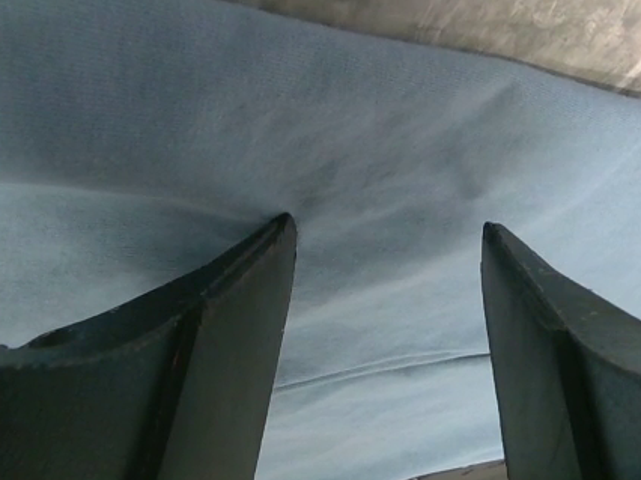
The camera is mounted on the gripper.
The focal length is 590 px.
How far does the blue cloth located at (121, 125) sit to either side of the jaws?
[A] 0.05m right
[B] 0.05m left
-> [B] 0.05m left
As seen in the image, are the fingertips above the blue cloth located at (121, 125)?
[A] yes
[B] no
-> [B] no
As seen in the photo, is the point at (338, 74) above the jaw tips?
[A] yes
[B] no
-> [A] yes
